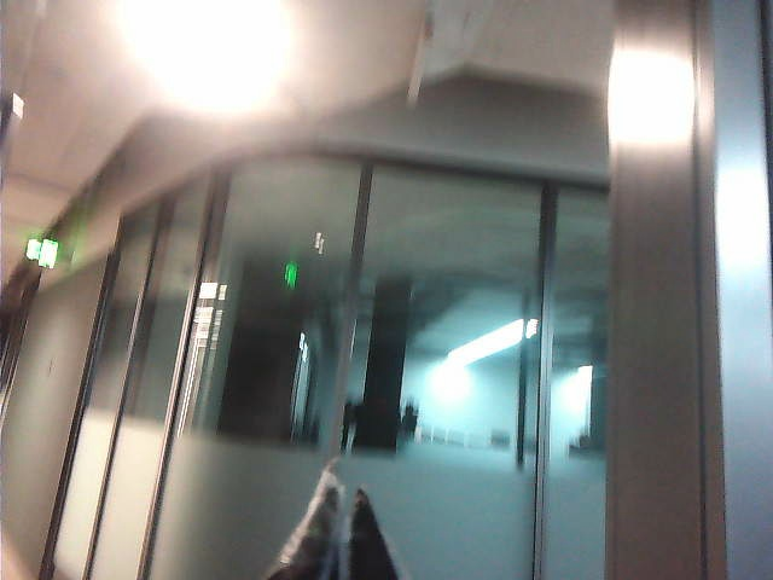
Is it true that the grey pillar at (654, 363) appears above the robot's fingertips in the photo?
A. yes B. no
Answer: A.
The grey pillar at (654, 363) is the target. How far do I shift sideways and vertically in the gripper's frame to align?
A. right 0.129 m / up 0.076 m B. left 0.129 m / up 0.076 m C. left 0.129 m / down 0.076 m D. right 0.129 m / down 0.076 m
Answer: D.
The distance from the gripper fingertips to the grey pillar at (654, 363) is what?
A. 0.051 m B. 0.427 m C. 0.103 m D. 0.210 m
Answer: D.
